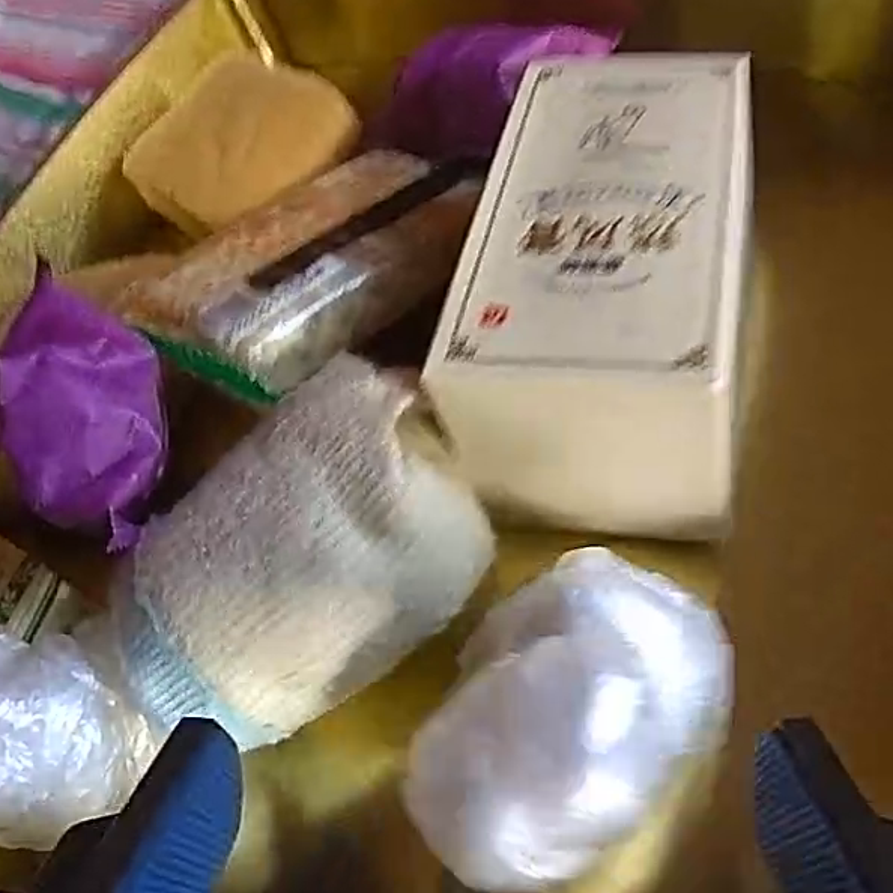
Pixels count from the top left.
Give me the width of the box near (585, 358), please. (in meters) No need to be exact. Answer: Approx. 0.05 meters
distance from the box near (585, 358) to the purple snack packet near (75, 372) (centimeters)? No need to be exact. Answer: Approx. 10 centimeters
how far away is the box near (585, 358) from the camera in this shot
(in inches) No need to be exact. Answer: Approx. 6 inches
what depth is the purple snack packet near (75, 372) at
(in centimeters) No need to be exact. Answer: Approx. 16 centimeters
